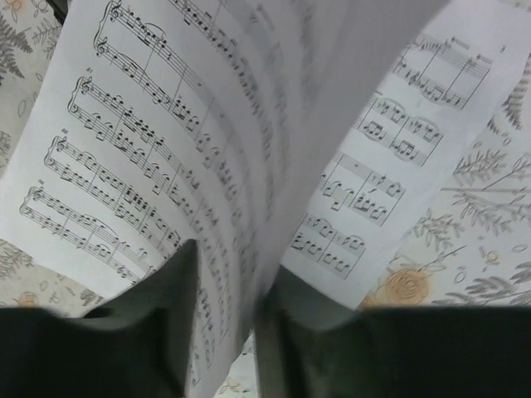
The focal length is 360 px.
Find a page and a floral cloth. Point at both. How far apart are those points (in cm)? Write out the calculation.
Page: at (452, 78), depth ≈ 21.6 cm
Floral cloth: at (484, 254), depth ≈ 22.8 cm
Gap in the image plane ≈ 11.3 cm
Depth gap = 22.8 - 21.6 = 1.2 cm
Straight-line distance = √(gap in the image plane² + depth gap²) = √(11.3² + 1.2²) = 11.4 cm
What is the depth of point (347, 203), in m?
0.234
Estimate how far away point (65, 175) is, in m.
0.247
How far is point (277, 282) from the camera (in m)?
0.096
